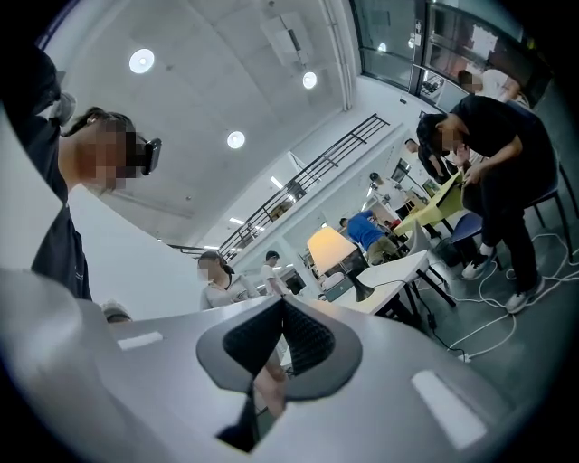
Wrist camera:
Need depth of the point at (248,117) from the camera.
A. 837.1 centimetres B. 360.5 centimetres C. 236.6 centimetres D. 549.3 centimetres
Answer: B.
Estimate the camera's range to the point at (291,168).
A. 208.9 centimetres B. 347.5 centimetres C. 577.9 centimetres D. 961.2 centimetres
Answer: C.
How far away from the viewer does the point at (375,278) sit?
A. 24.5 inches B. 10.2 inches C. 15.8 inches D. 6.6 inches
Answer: A.
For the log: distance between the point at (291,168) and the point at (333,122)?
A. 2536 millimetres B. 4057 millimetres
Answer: A.
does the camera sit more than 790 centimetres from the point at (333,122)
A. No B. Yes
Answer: A.
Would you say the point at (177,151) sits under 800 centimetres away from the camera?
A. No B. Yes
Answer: B.
